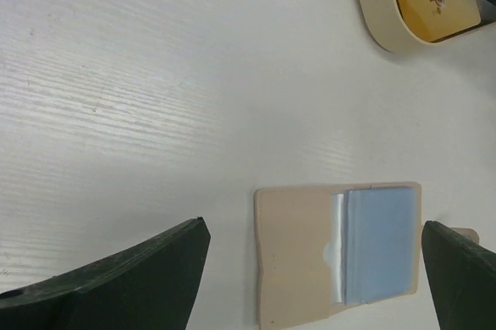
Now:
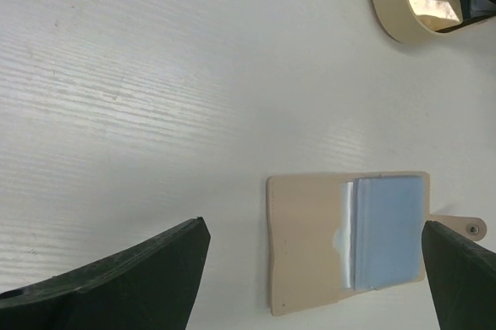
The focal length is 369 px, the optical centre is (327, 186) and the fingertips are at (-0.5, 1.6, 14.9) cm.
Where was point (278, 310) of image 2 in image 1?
[267, 327]
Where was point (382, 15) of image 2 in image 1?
[371, 25]
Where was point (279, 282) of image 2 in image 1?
[268, 298]
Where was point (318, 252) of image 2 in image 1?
[308, 266]
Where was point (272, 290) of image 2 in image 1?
[260, 307]
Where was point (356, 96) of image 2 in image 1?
[346, 107]
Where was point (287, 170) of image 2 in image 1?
[275, 182]
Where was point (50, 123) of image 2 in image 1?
[24, 136]
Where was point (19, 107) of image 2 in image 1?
out of view
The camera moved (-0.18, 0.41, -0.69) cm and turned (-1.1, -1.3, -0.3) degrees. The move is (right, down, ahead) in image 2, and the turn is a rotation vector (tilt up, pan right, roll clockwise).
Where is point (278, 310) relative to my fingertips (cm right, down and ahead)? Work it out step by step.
Same point in image 1: (267, 327)
Lens distortion: small
Corrected for the turn = (267, 327) rotated by (1.1, 1.3, 0.3) degrees = (275, 318)
Disparity in y = 318 - 310 = 8 px, too small to triangulate
Depth by eye ≈ 27.6 cm
Right of the camera = (x - centre x) × depth / focal length = (278 - 327) × 27.6 / 369 = -3.7 cm
Down from the camera = (y - centre y) × depth / focal length = (310 - 186) × 27.6 / 369 = 9.3 cm
From the fingertips = (right, down, depth) - fingertips = (-3.7, 9.3, 27.6) - (-0.5, 1.6, 14.9) = (-3.2, 7.7, 12.7) cm
Between the fingers? no
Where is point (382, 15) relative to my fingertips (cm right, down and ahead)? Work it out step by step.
Same point in image 1: (371, 25)
Lens distortion: small
Corrected for the turn = (371, 25) rotated by (1.1, 1.3, 0.3) degrees = (381, 16)
Disparity in x = 381 - 382 = -1 px, too small to triangulate
Depth by eye ≈ 29.2 cm
Right of the camera = (x - centre x) × depth / focal length = (382 - 327) × 29.2 / 369 = 4.4 cm
Down from the camera = (y - centre y) × depth / focal length = (15 - 186) × 29.2 / 369 = -13.5 cm
From the fingertips = (right, down, depth) - fingertips = (4.4, -13.5, 29.2) - (-0.5, 1.6, 14.9) = (4.9, -15.1, 14.3) cm
Between the fingers? no
